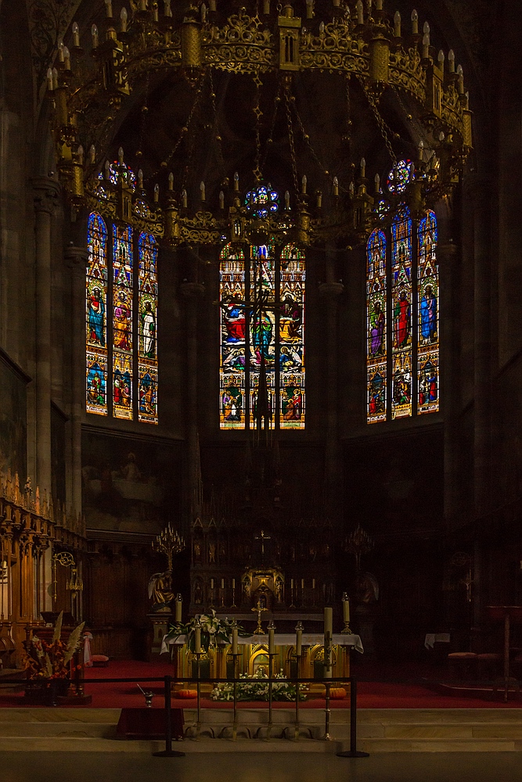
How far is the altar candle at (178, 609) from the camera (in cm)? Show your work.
Opposite edges: (178, 593), (178, 622)
True span: about 37.2 cm
Span in the image = 622 - 593 = 29 px
Focal length: about 1210 px
Depth = focal length * true span / span in the image = 1210 * 37.2 / 29 = 1552.1 cm
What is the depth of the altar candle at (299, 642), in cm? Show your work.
Opposite edges: (299, 624), (299, 656)
True span: about 35.6 cm
Span in the image = 656 - 624 = 32 px
Depth = focal length * true span / span in the image = 1210 * 35.6 / 32 = 1346.1 cm
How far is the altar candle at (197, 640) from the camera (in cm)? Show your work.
Opposite edges: (197, 626), (197, 654)
True span: about 29.6 cm
Span in the image = 654 - 626 = 28 px
Depth = focal length * true span / span in the image = 1210 * 29.6 / 28 = 1279.1 cm
